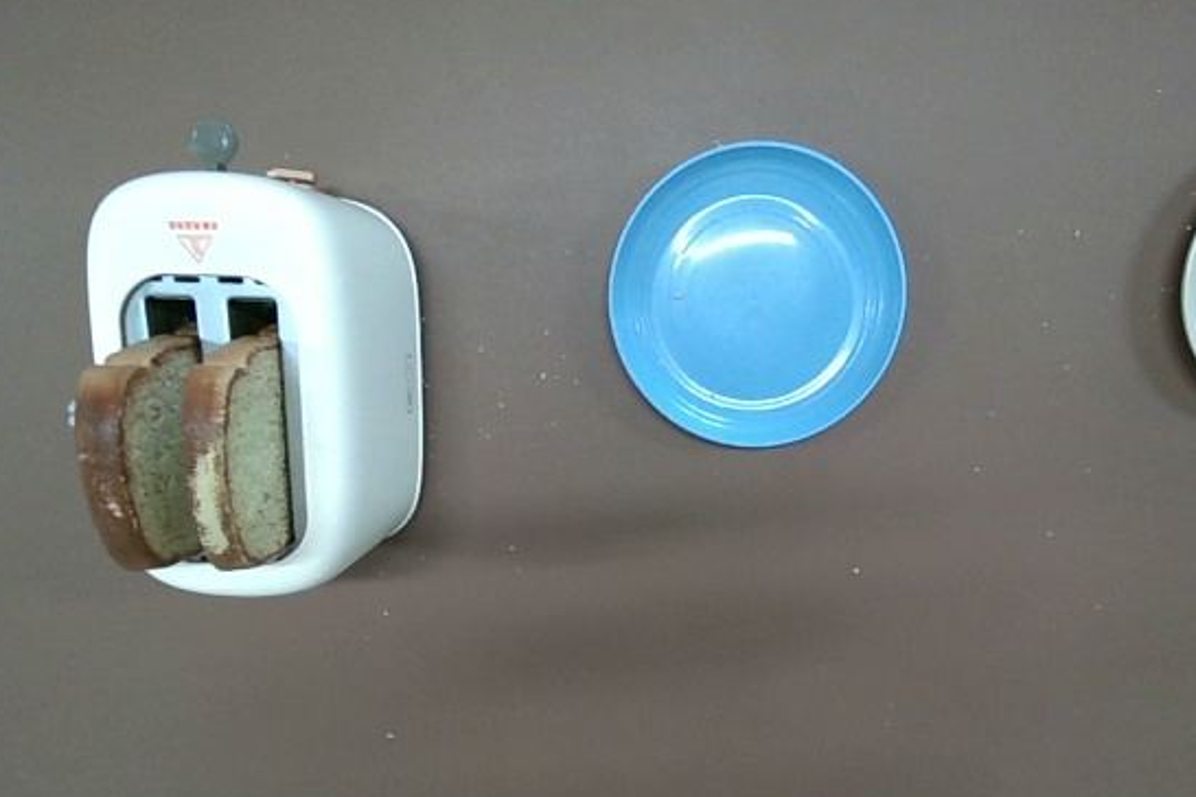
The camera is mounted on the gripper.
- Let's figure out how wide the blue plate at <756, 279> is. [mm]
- 197 mm
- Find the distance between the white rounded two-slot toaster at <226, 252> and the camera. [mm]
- 420 mm
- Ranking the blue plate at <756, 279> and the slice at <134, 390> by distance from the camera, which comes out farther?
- the blue plate
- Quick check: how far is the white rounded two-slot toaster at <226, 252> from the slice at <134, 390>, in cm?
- 8.8 cm
